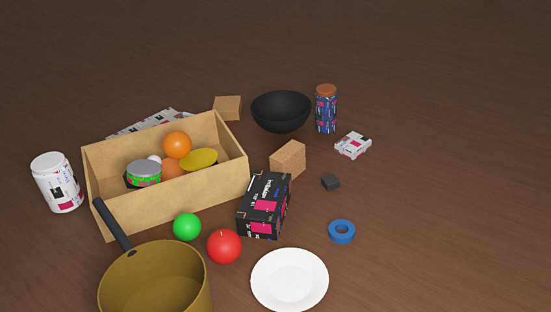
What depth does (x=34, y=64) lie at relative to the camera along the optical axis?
1912mm

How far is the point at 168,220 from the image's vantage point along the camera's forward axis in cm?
108.8

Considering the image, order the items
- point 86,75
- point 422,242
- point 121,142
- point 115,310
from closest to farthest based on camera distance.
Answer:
point 115,310, point 422,242, point 121,142, point 86,75

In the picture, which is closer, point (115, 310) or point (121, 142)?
point (115, 310)

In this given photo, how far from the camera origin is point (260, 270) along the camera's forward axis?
0.935 metres

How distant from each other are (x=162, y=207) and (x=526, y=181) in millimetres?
926

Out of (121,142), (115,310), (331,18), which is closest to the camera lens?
(115,310)

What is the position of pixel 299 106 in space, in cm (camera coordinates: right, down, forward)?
(7.7, -16.2, 141.5)

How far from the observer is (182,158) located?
117.0 centimetres

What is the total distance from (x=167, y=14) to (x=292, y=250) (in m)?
1.761

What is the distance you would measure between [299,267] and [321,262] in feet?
0.162

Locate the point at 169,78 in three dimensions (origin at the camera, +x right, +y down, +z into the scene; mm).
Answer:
(-417, -307, 1716)

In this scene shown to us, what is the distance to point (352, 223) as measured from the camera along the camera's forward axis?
1018mm

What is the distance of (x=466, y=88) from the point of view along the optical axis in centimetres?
150.5

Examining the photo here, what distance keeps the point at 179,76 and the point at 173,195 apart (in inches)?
31.45

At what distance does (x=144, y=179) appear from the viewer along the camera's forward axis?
1038mm

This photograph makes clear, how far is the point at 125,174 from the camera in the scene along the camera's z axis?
117.2 cm

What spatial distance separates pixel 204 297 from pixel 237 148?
1.418 ft

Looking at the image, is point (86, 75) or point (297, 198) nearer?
point (297, 198)

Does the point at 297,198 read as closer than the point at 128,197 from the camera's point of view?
No

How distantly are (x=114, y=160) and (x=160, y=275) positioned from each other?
1.388ft

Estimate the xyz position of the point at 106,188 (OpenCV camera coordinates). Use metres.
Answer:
(-0.466, 0.091, 1.202)

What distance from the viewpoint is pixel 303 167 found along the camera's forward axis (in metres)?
1.202
